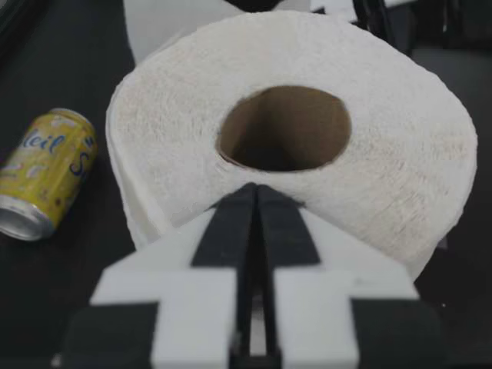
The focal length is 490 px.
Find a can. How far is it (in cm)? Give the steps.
Location: (43, 174)
Edges: (6, 233), (81, 114)
Apparent size = sqrt((81 - 6)**2 + (233 - 114)**2) = 141 px
Actual size ~ 12.1 cm
Distance = focal length * actual size / apparent size = 490 * 12.1 / 141 = 42.0 cm
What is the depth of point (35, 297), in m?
0.40
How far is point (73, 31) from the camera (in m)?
0.57
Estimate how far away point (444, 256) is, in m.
0.43
